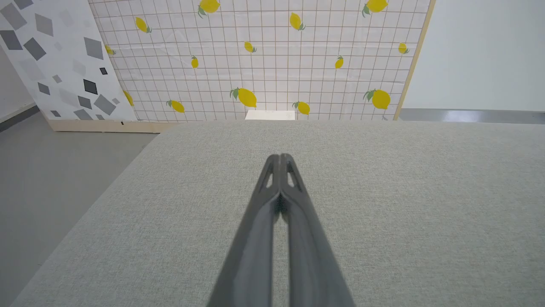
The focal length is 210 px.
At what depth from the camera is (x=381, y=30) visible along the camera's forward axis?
0.764 m

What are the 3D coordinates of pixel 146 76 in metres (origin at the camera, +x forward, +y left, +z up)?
(0.933, 0.561, 0.311)

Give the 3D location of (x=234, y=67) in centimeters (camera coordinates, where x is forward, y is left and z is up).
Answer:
(88.3, 15.5, 33.2)

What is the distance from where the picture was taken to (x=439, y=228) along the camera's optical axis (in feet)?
0.736

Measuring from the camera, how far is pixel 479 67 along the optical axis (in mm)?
975

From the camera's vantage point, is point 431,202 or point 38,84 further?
point 38,84

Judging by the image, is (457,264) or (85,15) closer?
(457,264)

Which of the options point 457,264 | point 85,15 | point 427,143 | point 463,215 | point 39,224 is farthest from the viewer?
point 85,15

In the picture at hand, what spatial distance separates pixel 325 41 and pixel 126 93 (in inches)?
36.77

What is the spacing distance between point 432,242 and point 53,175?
135.2 centimetres

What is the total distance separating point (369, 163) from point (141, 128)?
1162 mm

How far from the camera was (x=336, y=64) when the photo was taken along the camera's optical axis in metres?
0.847

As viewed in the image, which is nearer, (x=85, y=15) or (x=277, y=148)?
(x=277, y=148)

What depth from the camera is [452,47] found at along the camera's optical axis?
0.935 m

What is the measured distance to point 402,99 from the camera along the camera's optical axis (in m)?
0.905

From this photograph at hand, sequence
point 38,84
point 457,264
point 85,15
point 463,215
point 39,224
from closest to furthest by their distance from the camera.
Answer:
1. point 457,264
2. point 463,215
3. point 39,224
4. point 85,15
5. point 38,84

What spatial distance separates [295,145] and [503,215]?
0.932 feet

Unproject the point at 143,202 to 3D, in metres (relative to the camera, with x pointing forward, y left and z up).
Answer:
(0.289, 0.178, -0.079)

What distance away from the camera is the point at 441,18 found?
874mm

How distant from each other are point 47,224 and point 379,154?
1068 mm

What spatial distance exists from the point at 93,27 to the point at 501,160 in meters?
1.298

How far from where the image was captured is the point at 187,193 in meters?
0.296

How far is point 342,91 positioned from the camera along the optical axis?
909 millimetres
